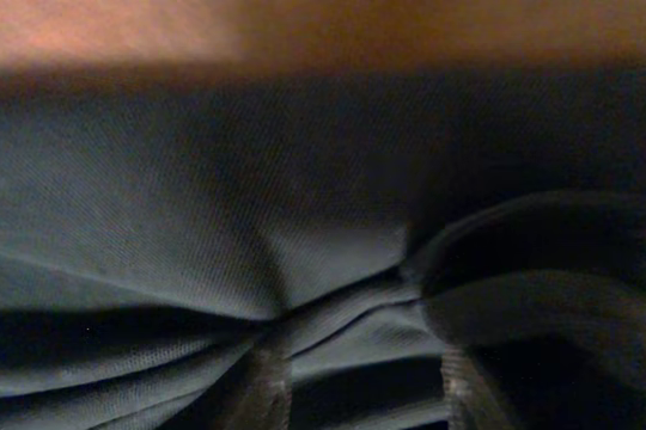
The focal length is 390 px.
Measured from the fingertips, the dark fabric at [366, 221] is 3.3 cm away.
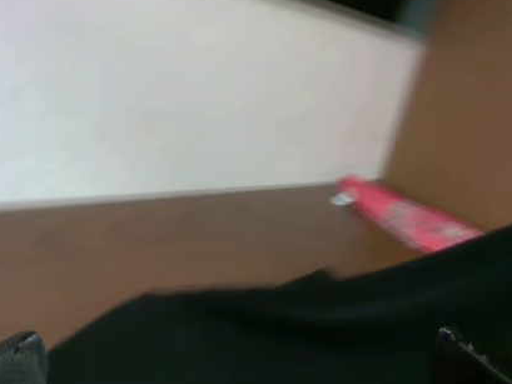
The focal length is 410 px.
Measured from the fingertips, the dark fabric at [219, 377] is 24.7 cm away.
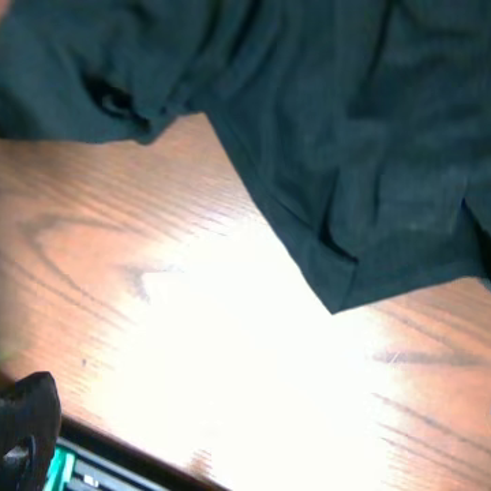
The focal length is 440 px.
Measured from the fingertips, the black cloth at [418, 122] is 27.2 cm away.
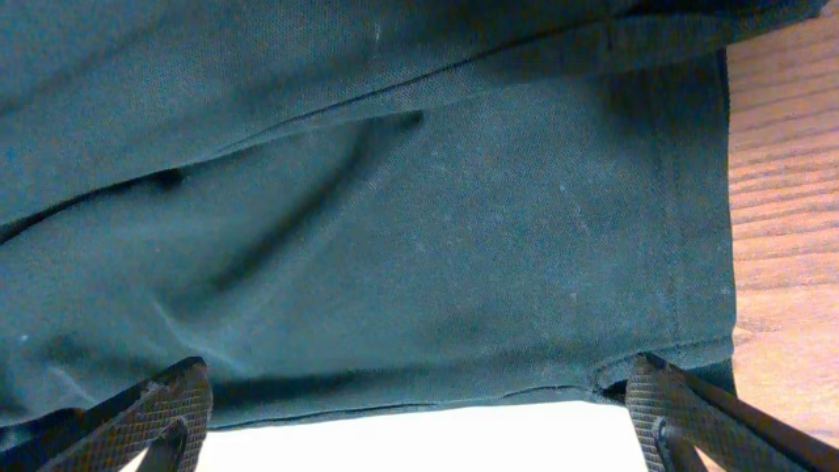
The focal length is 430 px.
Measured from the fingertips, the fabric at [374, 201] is 8.1 cm away.
